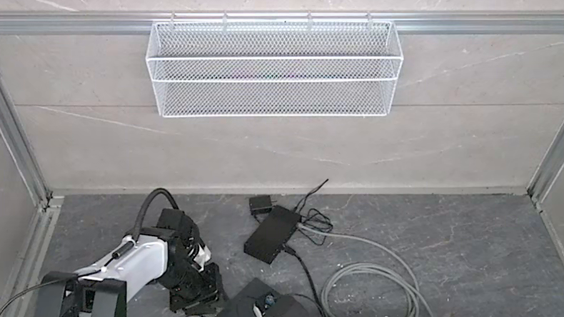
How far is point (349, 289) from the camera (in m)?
1.065
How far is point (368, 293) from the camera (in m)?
1.054
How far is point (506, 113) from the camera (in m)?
1.115
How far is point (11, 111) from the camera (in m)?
1.085
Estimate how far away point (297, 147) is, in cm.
117.5
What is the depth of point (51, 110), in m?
1.098
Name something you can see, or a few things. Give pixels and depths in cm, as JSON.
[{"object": "coiled grey ethernet cable", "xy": [413, 289], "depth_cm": 104.4}, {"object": "long black ethernet cable", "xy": [285, 246], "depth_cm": 112.2}, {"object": "black power adapter with cable", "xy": [260, 205], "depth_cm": 120.0}, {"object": "white wire mesh basket", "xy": [189, 78], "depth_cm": 95.9}]
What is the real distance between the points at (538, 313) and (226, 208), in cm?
69.3
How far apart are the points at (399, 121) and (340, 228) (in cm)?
26.2
